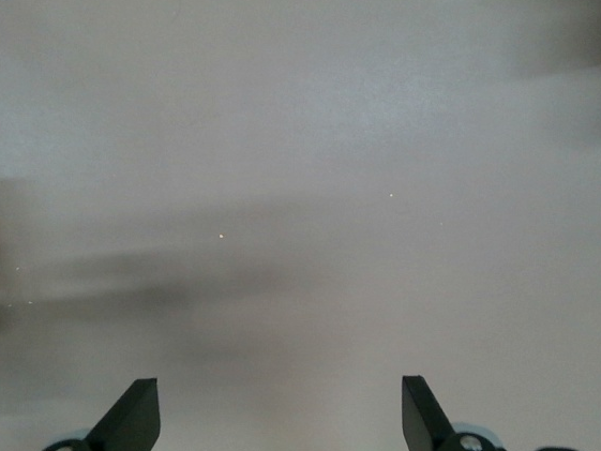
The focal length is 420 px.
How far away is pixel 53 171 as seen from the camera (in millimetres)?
588

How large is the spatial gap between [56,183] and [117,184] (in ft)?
0.29

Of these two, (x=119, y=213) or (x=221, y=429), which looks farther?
(x=221, y=429)

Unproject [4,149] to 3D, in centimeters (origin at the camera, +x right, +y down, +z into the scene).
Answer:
(-41.4, -10.7, 58.5)

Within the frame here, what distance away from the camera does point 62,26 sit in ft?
1.81

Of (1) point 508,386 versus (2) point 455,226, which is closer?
(2) point 455,226

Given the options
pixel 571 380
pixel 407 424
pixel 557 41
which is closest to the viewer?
pixel 407 424

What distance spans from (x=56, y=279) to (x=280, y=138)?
39.3 centimetres

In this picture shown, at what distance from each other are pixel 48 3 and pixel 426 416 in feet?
2.16

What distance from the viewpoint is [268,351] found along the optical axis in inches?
24.53

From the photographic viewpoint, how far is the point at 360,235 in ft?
1.92

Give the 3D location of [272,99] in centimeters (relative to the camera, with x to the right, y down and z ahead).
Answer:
(-3.7, -16.8, 55.6)

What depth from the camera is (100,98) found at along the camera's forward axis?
56.6 centimetres

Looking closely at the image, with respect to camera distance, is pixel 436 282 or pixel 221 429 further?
pixel 221 429

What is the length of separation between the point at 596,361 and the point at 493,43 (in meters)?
0.48

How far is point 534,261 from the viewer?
57.9 cm

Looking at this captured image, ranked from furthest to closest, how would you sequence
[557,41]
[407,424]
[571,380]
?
[571,380] → [557,41] → [407,424]

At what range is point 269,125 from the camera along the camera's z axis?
563mm

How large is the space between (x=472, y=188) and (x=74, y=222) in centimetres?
56.6

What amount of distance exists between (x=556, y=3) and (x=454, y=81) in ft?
0.50

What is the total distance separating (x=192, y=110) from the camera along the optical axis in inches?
22.20

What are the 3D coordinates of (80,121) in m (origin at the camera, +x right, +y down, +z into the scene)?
(-0.301, -0.142, 0.573)

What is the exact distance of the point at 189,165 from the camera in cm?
57.8
